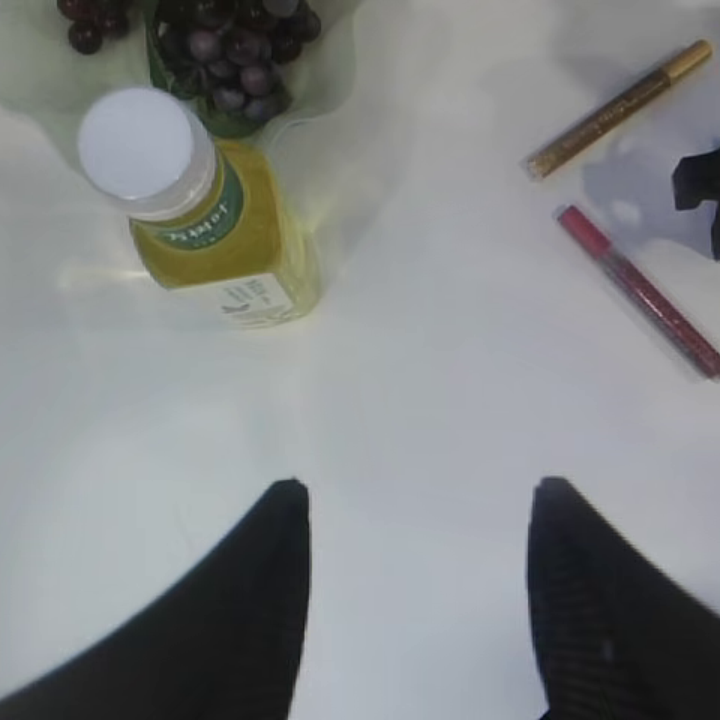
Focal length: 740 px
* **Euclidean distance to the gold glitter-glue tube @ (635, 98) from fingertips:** 38.4 centimeters
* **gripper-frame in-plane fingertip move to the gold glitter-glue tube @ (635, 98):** 12.9 centimeters right; 4.6 centimeters up
